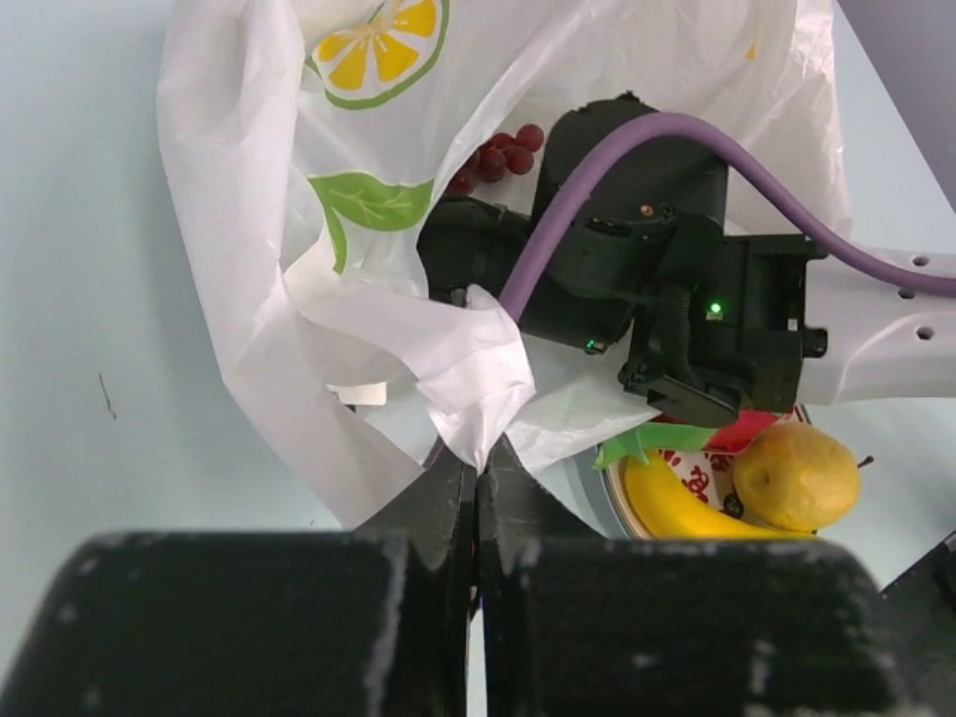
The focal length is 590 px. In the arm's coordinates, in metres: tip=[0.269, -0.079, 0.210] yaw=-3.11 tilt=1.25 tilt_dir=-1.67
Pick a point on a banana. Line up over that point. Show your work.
Banana: pixel (665, 507)
Where the gripper would land: (475, 432)
Offset right in the picture ≈ 0.186 m
Offset up in the picture ≈ 0.003 m
Picture right, in the arm's axes = (cos(yaw), sin(yaw)) = (cos(-3.11), sin(-3.11)) = (-1.000, -0.032)
Picture up, in the arm's axes = (-sin(yaw), cos(yaw)) = (0.032, -1.000)
Move = offset right × picture right + offset up × picture up = 0.186 × (-1.000, -0.032) + 0.003 × (0.032, -1.000) = (-0.186, -0.009) m
New position = tip + move = (0.269, -0.079) + (-0.186, -0.009) = (0.083, -0.088) m
Distance to move = √((-0.186)² + (-0.009)²) = 0.186 m
Lined up already (within 0.02 m)? 0.186 ≥ 0.02, so no
